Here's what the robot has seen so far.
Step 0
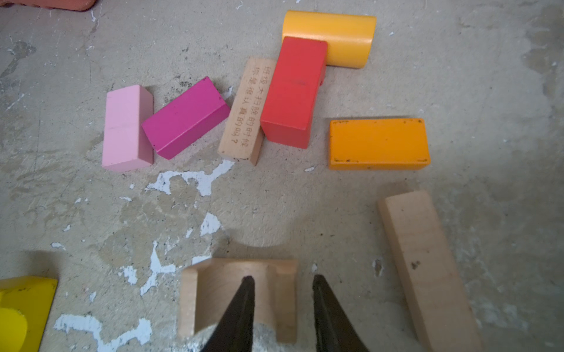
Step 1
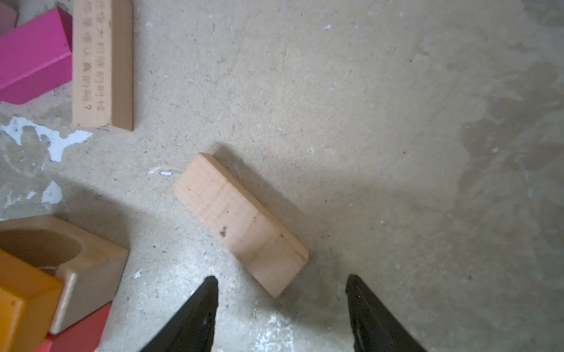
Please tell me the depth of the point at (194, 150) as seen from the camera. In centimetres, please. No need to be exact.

12cm

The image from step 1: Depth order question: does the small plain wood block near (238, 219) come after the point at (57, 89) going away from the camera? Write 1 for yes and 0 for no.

0

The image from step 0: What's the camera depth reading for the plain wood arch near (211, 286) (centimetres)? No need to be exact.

11cm

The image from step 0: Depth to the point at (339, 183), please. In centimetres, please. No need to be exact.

13cm

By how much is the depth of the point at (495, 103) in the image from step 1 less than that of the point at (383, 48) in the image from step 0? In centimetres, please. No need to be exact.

5cm

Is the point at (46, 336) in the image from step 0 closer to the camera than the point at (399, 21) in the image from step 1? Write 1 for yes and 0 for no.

0

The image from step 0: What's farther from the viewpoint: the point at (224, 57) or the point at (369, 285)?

the point at (224, 57)

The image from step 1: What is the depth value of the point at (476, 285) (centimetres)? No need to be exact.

10cm

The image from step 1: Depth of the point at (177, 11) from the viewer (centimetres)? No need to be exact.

12cm

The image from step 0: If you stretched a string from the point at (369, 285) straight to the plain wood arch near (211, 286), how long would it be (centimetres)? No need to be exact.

9cm

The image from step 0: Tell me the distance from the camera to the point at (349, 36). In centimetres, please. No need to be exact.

13cm

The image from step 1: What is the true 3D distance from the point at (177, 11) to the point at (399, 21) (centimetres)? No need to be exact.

13cm

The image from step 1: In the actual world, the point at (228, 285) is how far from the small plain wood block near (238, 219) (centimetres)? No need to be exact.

4cm

